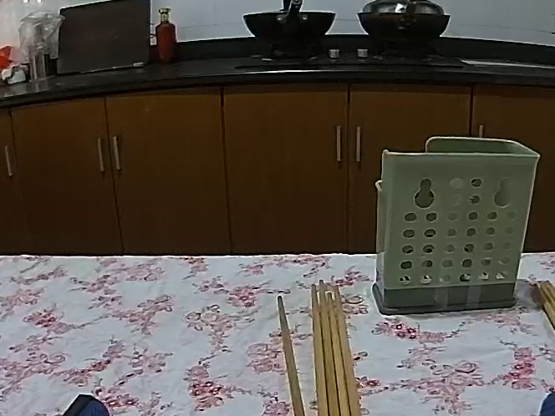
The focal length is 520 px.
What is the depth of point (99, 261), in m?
0.557
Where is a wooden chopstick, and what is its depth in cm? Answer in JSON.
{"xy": [287, 352], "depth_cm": 39.6}
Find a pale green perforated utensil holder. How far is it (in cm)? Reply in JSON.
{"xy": [455, 205], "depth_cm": 41.7}
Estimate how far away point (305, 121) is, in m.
1.530
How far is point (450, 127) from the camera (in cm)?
154.4
